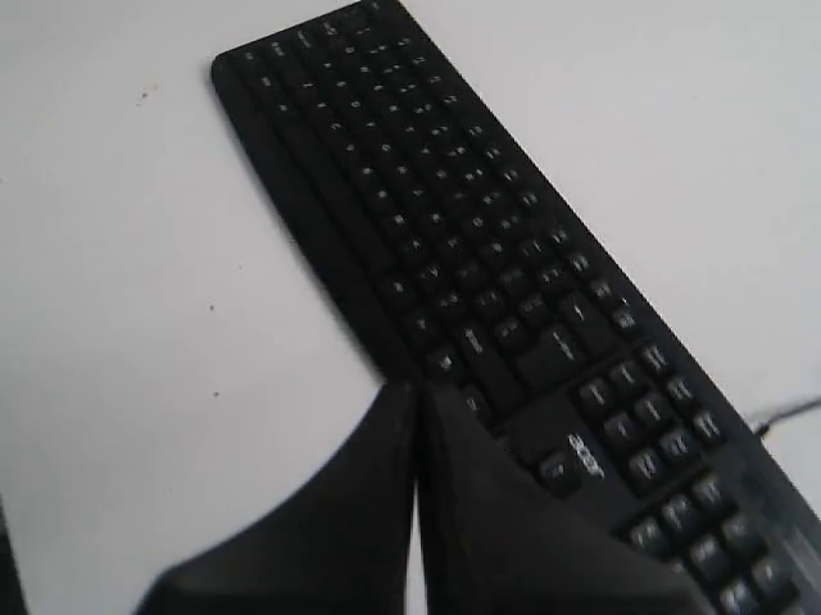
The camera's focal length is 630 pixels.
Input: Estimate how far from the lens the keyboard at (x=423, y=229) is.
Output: Estimated at 14.0 in.
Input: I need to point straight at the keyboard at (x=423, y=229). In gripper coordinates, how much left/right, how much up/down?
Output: Go 0.4 in right and 0.9 in down.
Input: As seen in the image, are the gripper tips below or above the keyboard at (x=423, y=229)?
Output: In the image, the gripper tips are below the keyboard at (x=423, y=229).
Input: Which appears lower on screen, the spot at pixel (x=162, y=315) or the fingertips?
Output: In the picture, the fingertips appear lower than the spot at pixel (x=162, y=315).
